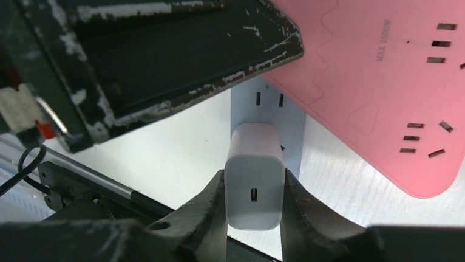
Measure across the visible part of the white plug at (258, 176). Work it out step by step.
Real size ≈ 2.8 cm
Opposite edges: (224, 176), (285, 176)
Apparent size = 285 - 224 = 61 px
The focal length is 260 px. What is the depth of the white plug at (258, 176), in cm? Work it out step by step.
Distance from the camera = focal length × real size / apparent size = 260 × 2.8 / 61 = 11.9 cm
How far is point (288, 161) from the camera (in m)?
0.182
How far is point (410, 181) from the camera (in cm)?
13.7
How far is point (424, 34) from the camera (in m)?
0.110
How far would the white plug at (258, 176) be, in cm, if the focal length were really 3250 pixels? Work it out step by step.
Distance from the camera = focal length × real size / apparent size = 3250 × 2.8 / 61 = 149.2 cm
